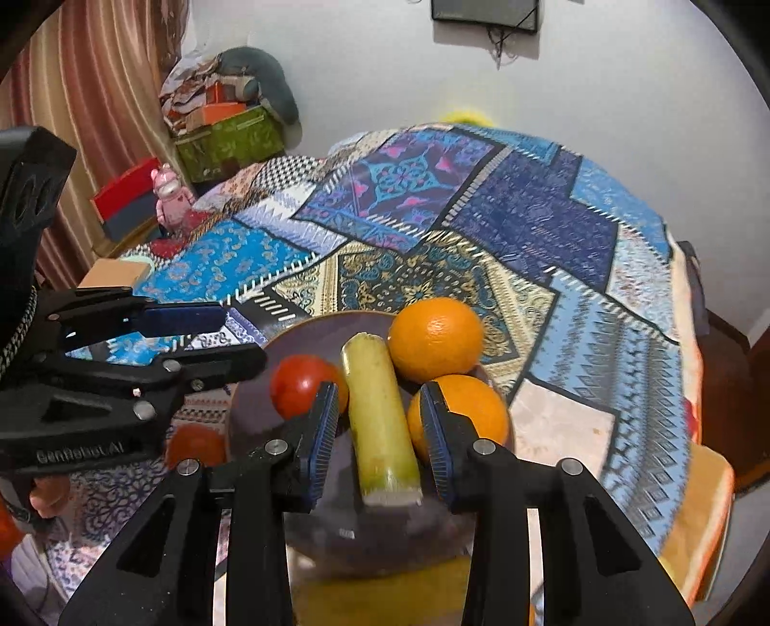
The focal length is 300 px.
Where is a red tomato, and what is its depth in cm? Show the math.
Location: (298, 377)
Edge pixels: (269, 389), (344, 380)
Apparent size = sqrt((344 - 269)**2 + (389 - 380)**2) = 76 px
True size ~ 4.7 cm
Depth = focal length * true size / apparent size = 300 * 4.7 / 76 = 18.6 cm
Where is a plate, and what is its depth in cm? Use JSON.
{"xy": [349, 538], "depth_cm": 13.6}
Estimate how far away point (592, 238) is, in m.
0.291
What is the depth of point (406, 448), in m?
0.154
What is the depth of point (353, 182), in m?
0.413
